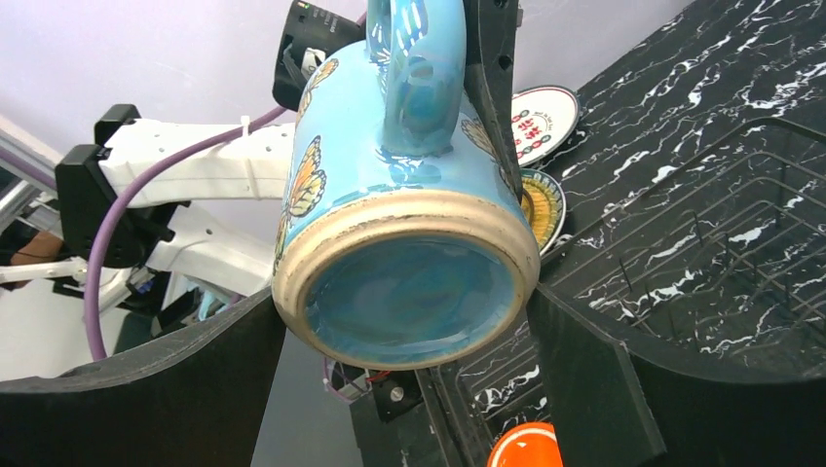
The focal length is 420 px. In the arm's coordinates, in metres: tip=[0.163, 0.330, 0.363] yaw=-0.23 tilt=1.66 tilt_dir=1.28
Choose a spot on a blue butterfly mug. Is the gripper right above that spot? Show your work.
Blue butterfly mug: at (405, 272)
Where the gripper would land: (408, 291)
Gap right in the picture ≈ 0.013 m
Gap up in the picture ≈ -0.015 m (measured parallel to the ground, though from here the point appears above the landing spot)
Picture right, in the arm's axes = (cos(yaw), sin(yaw)) = (cos(-0.23), sin(-0.23)) = (0.974, -0.228)
Picture up, in the arm's axes = (-sin(yaw), cos(yaw)) = (0.228, 0.974)
Move = gap right × picture right + gap up × picture up = 0.013 × (0.974, -0.228) + (-0.015) × (0.228, 0.974) = (0.009, -0.018) m
Goal = tip + move = (0.163, 0.330) + (0.009, -0.018) = (0.172, 0.312) m
Distance to move = √(0.009² + (-0.018)²) = 0.02012 m
Lined up (within 0.02 m)? 0.02012 ≥ 0.02, so no
